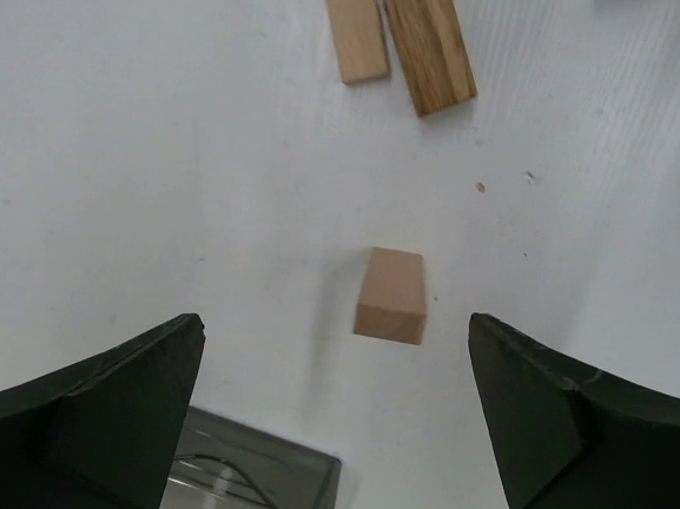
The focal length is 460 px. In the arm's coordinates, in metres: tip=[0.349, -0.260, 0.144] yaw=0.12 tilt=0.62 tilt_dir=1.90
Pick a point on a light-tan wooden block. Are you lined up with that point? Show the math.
Light-tan wooden block: pixel (365, 54)
Going straight down, the gripper lands at: (371, 240)
Error right in the image ≈ -0.002 m
Error up in the image ≈ 0.098 m
Image right, in the arm's axes = (cos(yaw), sin(yaw)) = (cos(0.12), sin(0.12)) = (0.993, 0.120)
Image up, in the arm's axes = (-sin(yaw), cos(yaw)) = (-0.120, 0.993)
Move = error right × image right + error up × image up = -0.002 × (0.993, 0.120) + 0.098 × (-0.120, 0.993) = (-0.014, 0.097) m
Goal = tip + move = (0.349, -0.260) + (-0.014, 0.097) = (0.335, -0.163) m
Distance to move = √((-0.014)² + 0.097²) = 0.098 m
Lined up (within 0.02 m)? 0.098 ≥ 0.02, so no
